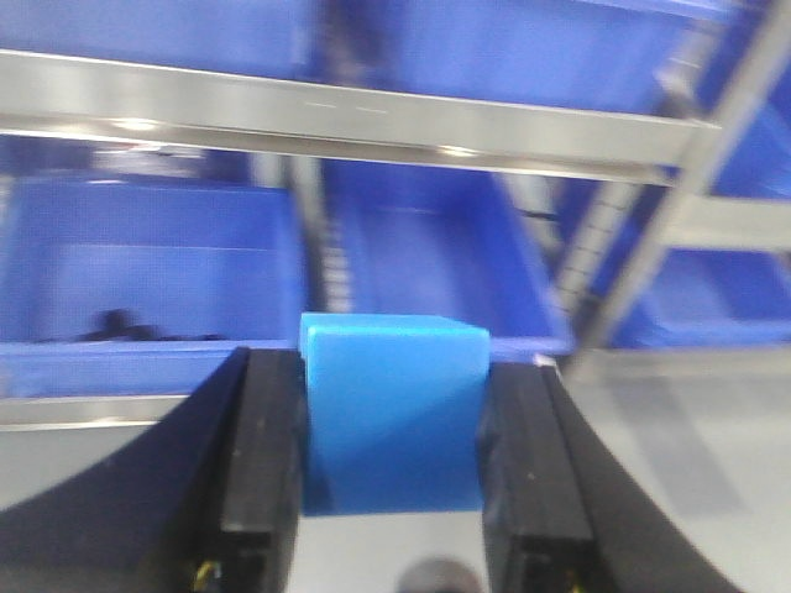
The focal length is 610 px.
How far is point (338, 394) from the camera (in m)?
0.111
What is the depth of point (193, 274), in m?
1.073
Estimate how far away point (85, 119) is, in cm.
65.1
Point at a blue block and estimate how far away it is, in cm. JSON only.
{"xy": [393, 395], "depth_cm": 11.2}
